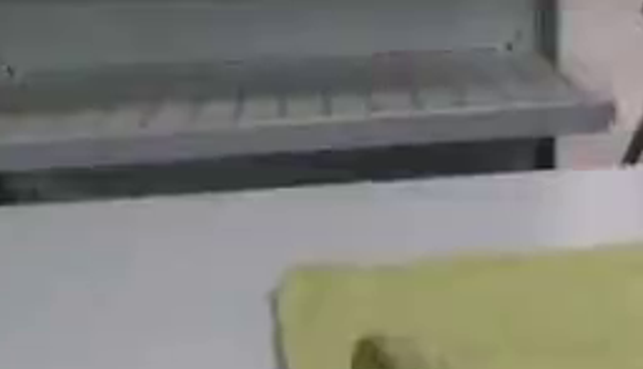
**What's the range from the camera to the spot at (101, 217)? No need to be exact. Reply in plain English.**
The spot at (101, 217) appears at a camera distance of 2 feet.

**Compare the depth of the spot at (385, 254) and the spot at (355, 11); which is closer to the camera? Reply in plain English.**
Between the spot at (385, 254) and the spot at (355, 11), the one more in the foreground is the spot at (385, 254).

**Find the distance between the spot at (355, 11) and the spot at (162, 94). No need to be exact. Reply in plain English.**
From the spot at (355, 11) to the spot at (162, 94) it is 1 foot.

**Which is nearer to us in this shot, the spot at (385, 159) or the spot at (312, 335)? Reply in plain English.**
Between the spot at (385, 159) and the spot at (312, 335), the one more in the foreground is the spot at (312, 335).

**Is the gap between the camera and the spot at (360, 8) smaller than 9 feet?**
yes

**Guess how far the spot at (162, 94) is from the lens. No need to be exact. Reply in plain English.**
From where the picture was taken, the spot at (162, 94) is about 4 feet away.

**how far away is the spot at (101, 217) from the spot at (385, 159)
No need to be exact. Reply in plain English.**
The actual distance between the spot at (385, 159) and the spot at (101, 217) is close to 3 feet.

